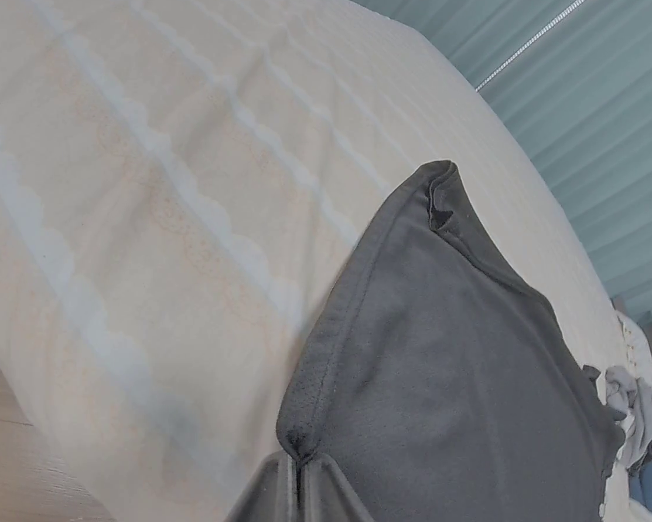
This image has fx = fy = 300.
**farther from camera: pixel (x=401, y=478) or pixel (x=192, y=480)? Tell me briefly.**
Looking at pixel (x=401, y=478) and pixel (x=192, y=480), the one further back is pixel (x=401, y=478).

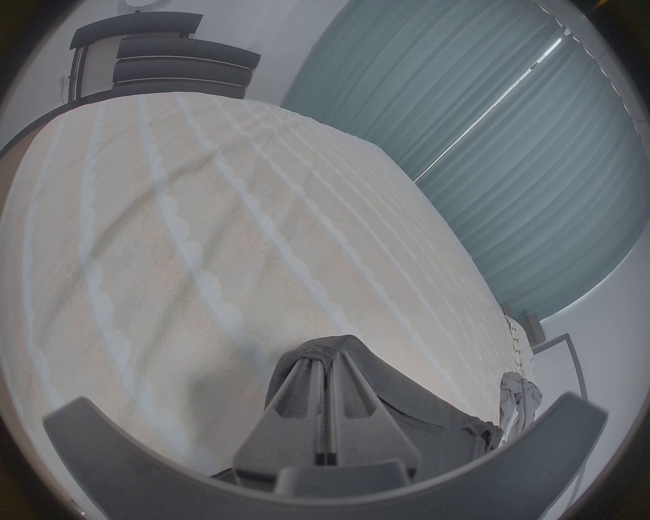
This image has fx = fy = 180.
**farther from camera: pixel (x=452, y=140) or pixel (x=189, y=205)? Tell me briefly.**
Looking at pixel (x=452, y=140) and pixel (x=189, y=205), the one further back is pixel (x=452, y=140).

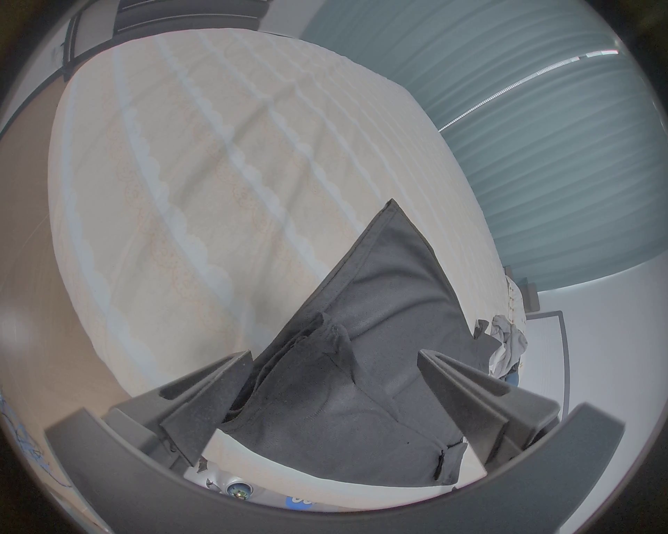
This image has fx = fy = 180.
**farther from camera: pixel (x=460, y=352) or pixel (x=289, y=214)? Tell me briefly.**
Looking at pixel (x=460, y=352) and pixel (x=289, y=214), the one further back is pixel (x=460, y=352).

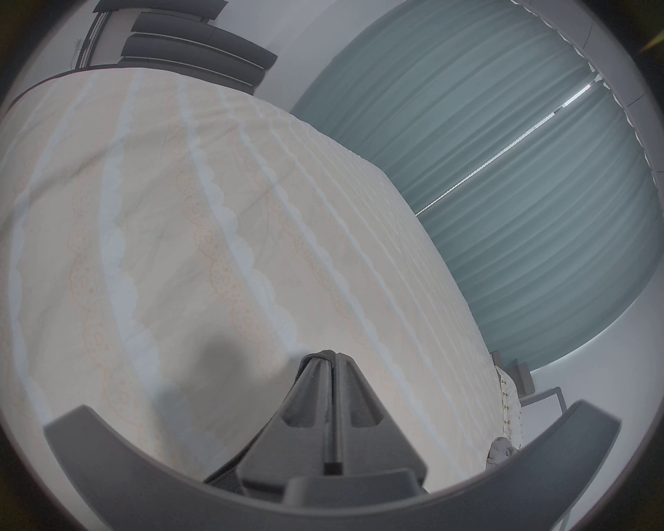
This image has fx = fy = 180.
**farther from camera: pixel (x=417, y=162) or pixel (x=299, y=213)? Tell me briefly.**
Looking at pixel (x=417, y=162) and pixel (x=299, y=213), the one further back is pixel (x=417, y=162).

